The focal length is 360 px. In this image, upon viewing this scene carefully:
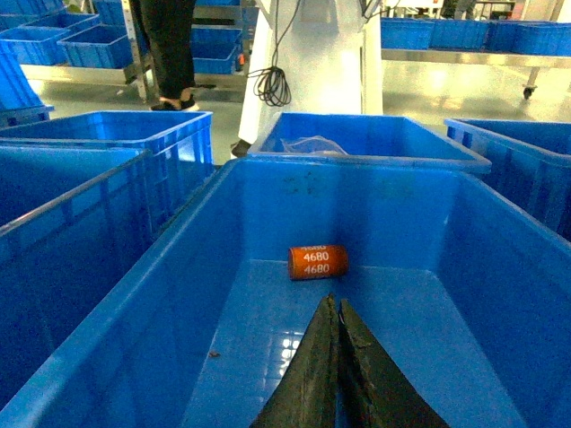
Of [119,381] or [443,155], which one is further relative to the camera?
[443,155]

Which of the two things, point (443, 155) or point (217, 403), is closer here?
point (217, 403)

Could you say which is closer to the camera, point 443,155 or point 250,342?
point 250,342

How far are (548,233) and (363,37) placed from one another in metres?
1.069

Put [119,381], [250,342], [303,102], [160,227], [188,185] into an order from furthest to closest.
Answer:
[303,102]
[188,185]
[160,227]
[250,342]
[119,381]

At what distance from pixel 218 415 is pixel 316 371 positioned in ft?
0.963

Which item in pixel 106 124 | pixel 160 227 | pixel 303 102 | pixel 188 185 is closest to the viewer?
pixel 160 227

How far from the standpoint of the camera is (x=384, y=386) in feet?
0.215

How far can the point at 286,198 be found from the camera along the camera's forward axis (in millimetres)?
511

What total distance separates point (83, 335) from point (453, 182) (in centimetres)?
46.0

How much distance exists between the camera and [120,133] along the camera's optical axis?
994 millimetres

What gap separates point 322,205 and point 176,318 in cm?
28.5

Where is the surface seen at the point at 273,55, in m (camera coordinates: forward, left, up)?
(1.206, 0.040, 0.527)

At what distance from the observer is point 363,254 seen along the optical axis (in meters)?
0.535

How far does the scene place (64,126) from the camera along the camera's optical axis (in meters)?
0.848

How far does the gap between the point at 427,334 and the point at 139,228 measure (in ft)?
1.335

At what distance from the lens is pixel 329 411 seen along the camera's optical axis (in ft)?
0.208

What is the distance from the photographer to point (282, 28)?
1180 millimetres

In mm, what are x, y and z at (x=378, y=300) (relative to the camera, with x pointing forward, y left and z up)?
(470, -122, -114)

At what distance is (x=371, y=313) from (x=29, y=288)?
357mm

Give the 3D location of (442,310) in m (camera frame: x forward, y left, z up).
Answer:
(0.453, -0.199, -0.123)

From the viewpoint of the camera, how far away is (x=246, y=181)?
1.656 ft

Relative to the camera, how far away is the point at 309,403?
0.206 ft
